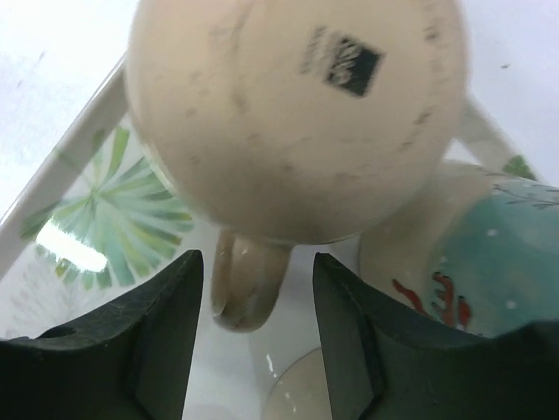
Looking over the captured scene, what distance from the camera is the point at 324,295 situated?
0.409 feet

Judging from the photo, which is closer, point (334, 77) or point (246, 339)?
point (334, 77)

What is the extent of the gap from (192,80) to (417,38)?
4.9cm

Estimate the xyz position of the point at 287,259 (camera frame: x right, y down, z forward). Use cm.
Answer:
(0.2, 1.4, 11.4)

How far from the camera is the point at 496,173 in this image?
0.167 metres

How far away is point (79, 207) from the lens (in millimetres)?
165

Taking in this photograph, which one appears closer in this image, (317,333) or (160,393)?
(160,393)

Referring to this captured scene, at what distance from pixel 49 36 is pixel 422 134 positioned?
0.146 metres

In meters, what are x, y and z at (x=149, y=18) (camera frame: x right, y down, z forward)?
(-0.029, -0.042, 0.085)

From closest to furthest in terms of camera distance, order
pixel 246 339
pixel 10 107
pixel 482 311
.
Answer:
1. pixel 482 311
2. pixel 10 107
3. pixel 246 339

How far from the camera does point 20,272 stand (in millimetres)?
166

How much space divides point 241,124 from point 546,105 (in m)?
0.194

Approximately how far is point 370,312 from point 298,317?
0.383 ft

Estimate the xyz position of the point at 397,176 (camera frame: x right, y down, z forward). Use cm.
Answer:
(2.7, -0.8, 9.2)

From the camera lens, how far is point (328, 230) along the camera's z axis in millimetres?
100

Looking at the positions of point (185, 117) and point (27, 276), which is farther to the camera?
point (27, 276)

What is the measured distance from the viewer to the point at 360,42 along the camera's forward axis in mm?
81

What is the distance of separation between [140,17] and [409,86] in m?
0.062

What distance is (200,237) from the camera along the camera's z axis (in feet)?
0.590

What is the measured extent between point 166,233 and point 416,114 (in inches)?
4.89

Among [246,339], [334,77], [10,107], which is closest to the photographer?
[334,77]

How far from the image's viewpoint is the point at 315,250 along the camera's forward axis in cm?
19.3

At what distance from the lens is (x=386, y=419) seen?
0.224 ft
